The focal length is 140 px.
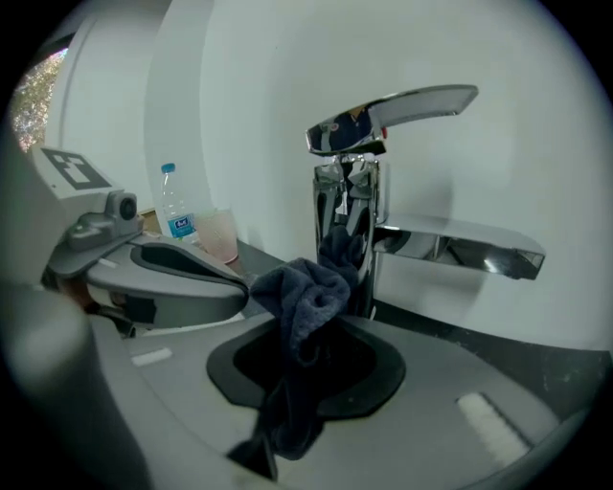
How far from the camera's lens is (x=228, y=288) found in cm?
8.5

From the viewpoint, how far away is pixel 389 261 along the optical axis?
0.505 ft

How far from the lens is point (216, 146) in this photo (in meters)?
0.31

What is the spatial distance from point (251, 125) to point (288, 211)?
0.578 ft

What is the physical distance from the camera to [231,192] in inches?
13.22

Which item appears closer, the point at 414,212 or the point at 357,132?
the point at 357,132

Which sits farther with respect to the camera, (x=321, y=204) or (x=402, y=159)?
(x=402, y=159)

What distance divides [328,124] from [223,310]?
0.12m

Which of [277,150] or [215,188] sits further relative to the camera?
[215,188]

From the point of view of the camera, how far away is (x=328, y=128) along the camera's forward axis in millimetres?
67

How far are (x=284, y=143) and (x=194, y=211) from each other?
415mm

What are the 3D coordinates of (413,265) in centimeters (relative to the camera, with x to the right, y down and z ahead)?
(11.5, 2.6, 13.7)

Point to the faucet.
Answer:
[356, 206]

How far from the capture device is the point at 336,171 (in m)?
0.08

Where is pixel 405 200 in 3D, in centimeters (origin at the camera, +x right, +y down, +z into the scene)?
(9.4, -4.1, 12.2)

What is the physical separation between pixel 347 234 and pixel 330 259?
23 millimetres

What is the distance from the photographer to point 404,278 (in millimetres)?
148

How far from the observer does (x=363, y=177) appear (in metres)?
0.07
